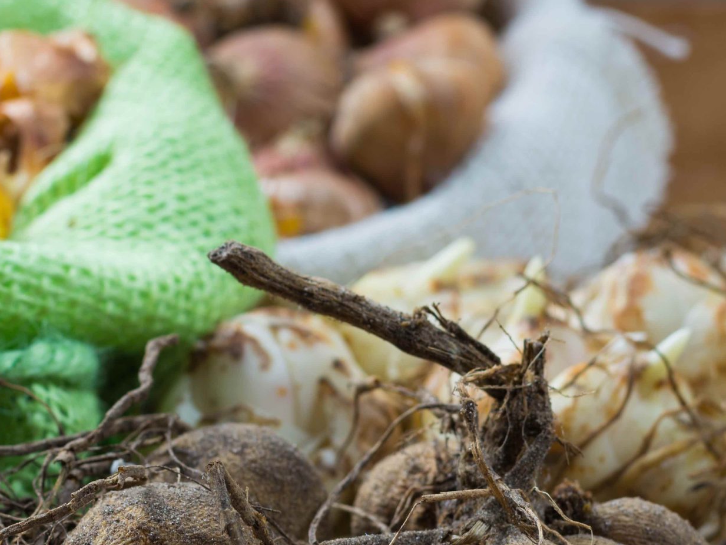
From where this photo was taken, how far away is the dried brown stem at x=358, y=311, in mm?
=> 440 mm, roughly.
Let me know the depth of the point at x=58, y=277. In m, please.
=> 0.522 m, roughly.
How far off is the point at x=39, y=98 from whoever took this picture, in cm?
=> The depth is 61.2 cm.
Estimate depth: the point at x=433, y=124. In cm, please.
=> Its depth is about 74.4 cm.
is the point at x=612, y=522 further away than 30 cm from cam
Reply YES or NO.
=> YES
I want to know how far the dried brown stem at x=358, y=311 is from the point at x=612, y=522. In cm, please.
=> My estimate is 8.2 cm.
